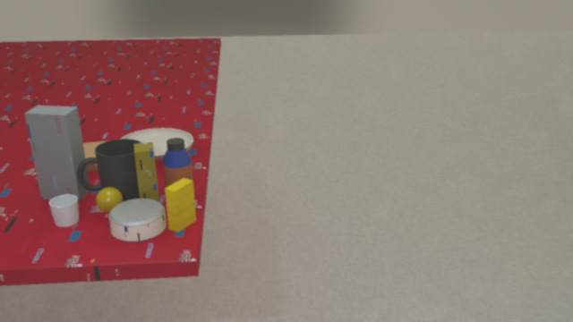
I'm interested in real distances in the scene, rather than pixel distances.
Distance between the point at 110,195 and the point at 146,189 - 2in
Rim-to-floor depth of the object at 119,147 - 3in
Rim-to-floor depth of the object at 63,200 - 1in
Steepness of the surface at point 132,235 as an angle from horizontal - 90°
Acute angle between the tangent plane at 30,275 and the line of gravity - 0°
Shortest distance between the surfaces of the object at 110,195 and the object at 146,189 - 1in
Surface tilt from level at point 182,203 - 90°
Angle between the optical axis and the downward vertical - 66°
